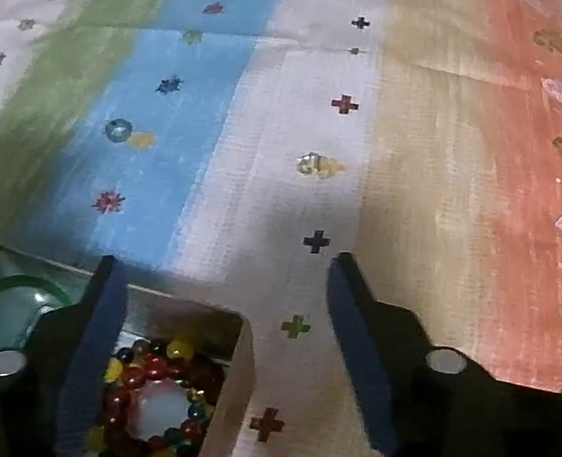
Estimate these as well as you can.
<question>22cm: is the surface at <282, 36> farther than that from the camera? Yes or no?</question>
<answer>Yes</answer>
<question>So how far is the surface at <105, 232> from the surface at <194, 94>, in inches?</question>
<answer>5.2in</answer>
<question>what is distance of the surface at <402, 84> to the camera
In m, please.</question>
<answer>0.365m</answer>
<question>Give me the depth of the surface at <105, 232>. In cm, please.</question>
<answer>30.6cm</answer>
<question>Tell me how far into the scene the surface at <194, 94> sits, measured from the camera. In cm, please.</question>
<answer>36.8cm</answer>
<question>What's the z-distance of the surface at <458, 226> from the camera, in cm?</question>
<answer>30.4cm</answer>
